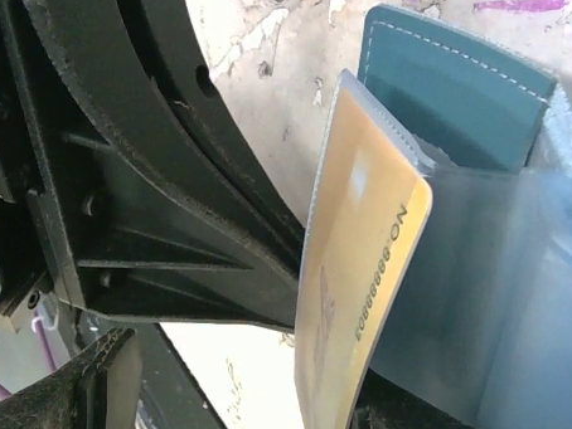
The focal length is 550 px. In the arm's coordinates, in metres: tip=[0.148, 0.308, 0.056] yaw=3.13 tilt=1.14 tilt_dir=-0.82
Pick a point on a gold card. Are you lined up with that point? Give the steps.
Gold card: at (372, 199)
Where the gripper would land if lowered straight down: (282, 329)
Offset right in the picture ≈ 0.059 m
Offset up in the picture ≈ 0.040 m
Picture right, in the arm's axes = (cos(yaw), sin(yaw)) = (cos(3.13), sin(3.13)) = (-1.000, 0.012)
Picture up, in the arm's axes = (-sin(yaw), cos(yaw)) = (-0.012, -1.000)
Move = offset right × picture right + offset up × picture up = 0.059 × (-1.000, 0.012) + 0.040 × (-0.012, -1.000) = (-0.059, -0.039) m
Goal = tip + move = (0.148, 0.308) + (-0.059, -0.039) = (0.089, 0.269) m
Distance to move = √((-0.059)² + (-0.039)²) = 0.071 m
Lined up (within 0.02 m)? 0.071 ≥ 0.02, so no
